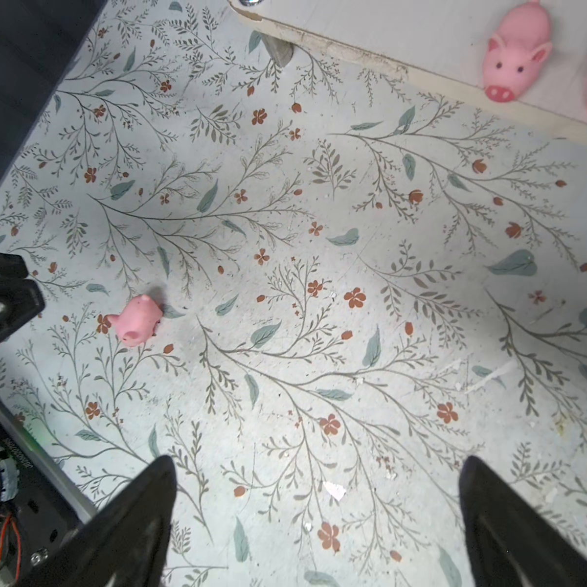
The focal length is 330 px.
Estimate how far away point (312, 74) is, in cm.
32.0
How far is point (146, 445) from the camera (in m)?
0.297
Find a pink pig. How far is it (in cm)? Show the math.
Position in the image: (519, 45)
Endpoints: (492, 37), (542, 64)
Size in pixels = √((542 - 492)² + (64 - 37)²) = 57 px
Actual size ≈ 3.1 cm
Distance = focal length × actual size / size in pixels = 330 × 3.1 / 57 = 17.9 cm
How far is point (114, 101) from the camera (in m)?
0.384
